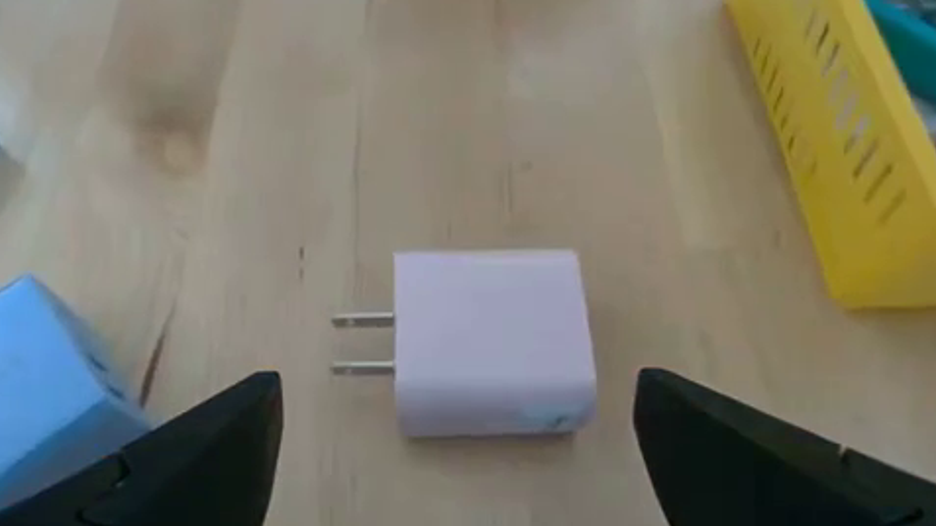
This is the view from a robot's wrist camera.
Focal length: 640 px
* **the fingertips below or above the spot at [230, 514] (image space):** above
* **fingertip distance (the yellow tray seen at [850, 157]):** 113 mm
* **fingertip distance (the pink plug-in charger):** 28 mm
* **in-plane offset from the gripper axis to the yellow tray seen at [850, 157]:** right: 94 mm, up: 33 mm
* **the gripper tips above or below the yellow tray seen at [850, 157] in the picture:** below
